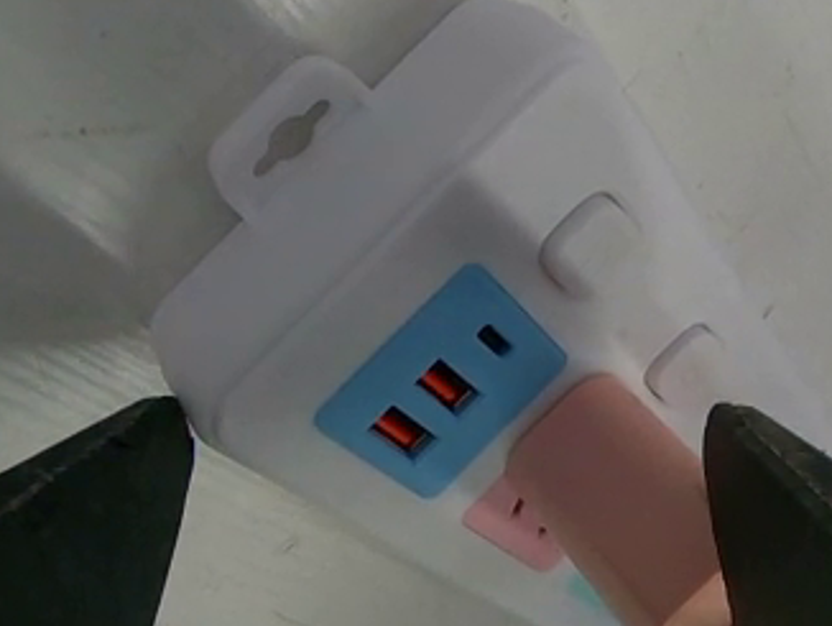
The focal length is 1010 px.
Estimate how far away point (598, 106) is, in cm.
14.3
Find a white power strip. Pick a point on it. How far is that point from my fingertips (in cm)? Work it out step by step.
Where the fingertips would meet: pixel (442, 426), depth ≈ 14.9 cm
White power strip: pixel (478, 221), depth ≈ 14.0 cm
Forward = object depth - fingertip depth = 14.0 - 14.9 = -0.9 cm
Right of the fingertips ≈ 0.5 cm
Down from the fingertips ≈ -3.0 cm
Total distance = √(forward² + right² + down²) = √((-0.9)² + 0.5² + (-3.0)²) = 3.2 cm
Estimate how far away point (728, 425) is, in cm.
13.7
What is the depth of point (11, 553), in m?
0.096
